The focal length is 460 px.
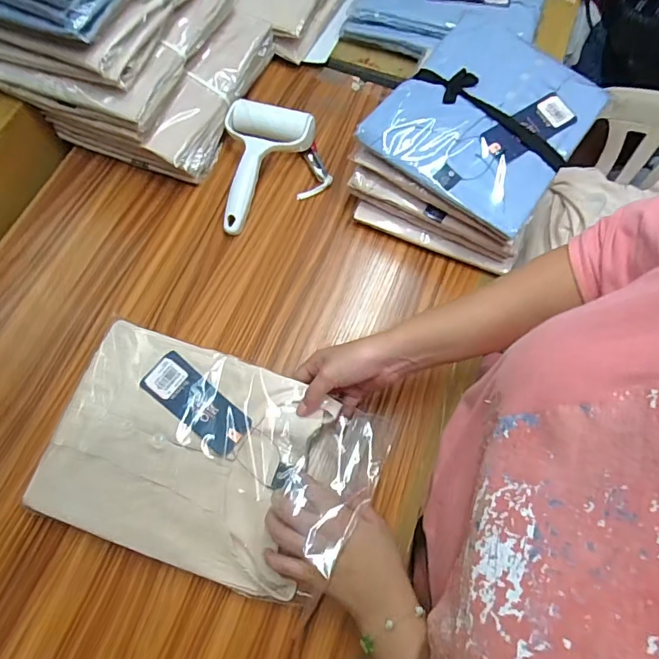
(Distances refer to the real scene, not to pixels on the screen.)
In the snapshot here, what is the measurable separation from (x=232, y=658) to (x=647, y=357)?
451mm

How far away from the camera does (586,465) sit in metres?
0.216

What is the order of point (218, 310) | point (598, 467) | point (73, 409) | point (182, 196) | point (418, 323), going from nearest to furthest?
point (598, 467), point (418, 323), point (73, 409), point (218, 310), point (182, 196)

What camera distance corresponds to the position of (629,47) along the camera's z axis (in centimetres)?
88.5

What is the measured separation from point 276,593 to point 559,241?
0.683 meters

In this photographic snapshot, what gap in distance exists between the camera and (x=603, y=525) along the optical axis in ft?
0.649

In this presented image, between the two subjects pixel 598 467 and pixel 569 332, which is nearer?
pixel 598 467

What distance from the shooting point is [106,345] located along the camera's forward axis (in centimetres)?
49.0

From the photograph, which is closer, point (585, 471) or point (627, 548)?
point (627, 548)

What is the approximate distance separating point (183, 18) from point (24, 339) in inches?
17.21

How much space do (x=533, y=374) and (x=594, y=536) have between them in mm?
88

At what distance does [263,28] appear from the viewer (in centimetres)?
64.0

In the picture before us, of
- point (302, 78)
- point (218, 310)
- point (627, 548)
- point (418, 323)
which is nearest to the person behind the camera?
point (627, 548)

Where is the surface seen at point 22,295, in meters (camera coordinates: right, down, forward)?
(-0.372, -0.042, 0.553)

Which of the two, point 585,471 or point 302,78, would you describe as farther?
point 302,78

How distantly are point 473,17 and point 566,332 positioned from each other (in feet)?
1.778

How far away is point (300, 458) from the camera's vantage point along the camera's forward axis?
0.445 m

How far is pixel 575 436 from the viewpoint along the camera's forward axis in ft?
0.737

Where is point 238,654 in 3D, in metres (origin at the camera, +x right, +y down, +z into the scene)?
(-0.088, 0.314, 0.441)

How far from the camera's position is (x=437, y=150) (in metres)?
0.514

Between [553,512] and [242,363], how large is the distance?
1.111 feet

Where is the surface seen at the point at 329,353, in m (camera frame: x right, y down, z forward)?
(0.000, 0.024, 0.460)

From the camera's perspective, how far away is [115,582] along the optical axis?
470mm
